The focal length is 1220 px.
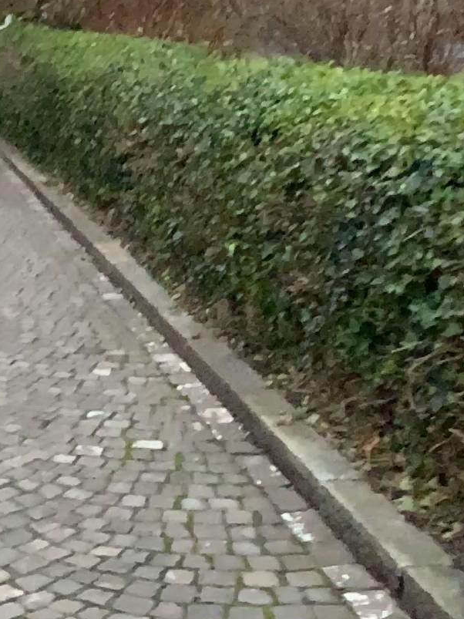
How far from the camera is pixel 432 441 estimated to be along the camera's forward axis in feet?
12.7

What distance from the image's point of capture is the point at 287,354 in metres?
4.97

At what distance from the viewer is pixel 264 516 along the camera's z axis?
12.6ft

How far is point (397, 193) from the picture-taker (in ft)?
14.1

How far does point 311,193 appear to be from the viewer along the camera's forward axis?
4.86 metres

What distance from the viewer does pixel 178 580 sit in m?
3.39

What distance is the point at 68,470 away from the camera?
4.16 metres
